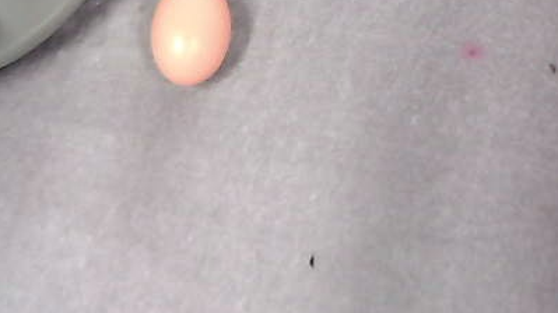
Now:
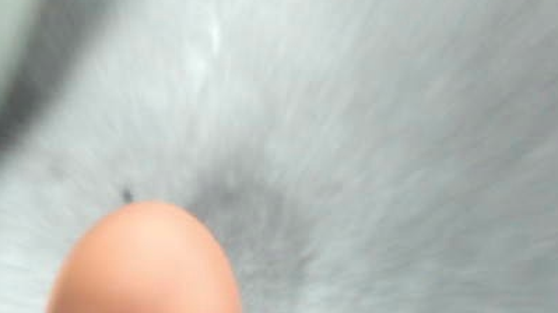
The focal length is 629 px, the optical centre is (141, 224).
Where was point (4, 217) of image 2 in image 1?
[111, 35]
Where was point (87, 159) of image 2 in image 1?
[153, 1]
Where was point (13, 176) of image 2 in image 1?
[115, 15]
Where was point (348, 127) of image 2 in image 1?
out of view
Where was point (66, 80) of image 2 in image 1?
out of view
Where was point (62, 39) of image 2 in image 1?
out of view
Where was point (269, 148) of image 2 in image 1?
out of view
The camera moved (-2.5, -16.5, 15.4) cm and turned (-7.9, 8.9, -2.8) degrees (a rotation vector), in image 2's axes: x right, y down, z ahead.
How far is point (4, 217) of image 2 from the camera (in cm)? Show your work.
Same point in image 1: (111, 35)
Lens distortion: small
Corrected for the turn = (111, 35) rotated by (7.9, -8.9, 2.8) degrees = (19, -73)
Parallax in y = -73 − 217 = -290 px
Pixels from centre = -73 − 224 = -297 px
Depth = (focal length × move down − pixels from centre × move ahead) / parallax = (629 × (-16.5) − (-297) × 15.4) / (-290) = (-10378.5 − (-4573.8)) / (-290) = -5804.7 / (-290) = 20.0 cm
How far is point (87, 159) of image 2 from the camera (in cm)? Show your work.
Same point in image 1: (153, 1)
Lens distortion: small
Corrected for the turn = (153, 1) rotated by (7.9, -8.9, 2.8) degrees = (66, -106)
Parallax in y = -106 − 159 = -265 px
Pixels from centre = -106 − 224 = -330 px
Depth = (focal length × move down − pixels from centre × move ahead) / parallax = (629 × (-16.5) − (-330) × 15.4) / (-265) = (-10378.5 − (-5082)) / (-265) = -5296.5 / (-265) = 20.0 cm
